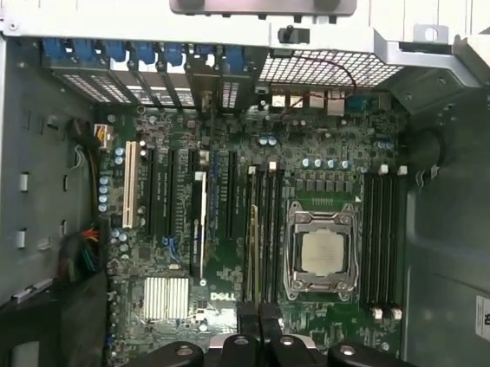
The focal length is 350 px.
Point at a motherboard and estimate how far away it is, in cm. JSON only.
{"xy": [270, 202], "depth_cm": 35.7}
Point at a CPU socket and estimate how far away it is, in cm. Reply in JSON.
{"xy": [320, 264], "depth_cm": 35.3}
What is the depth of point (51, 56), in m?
0.236
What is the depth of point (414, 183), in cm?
35.8
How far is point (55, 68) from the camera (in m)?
0.244
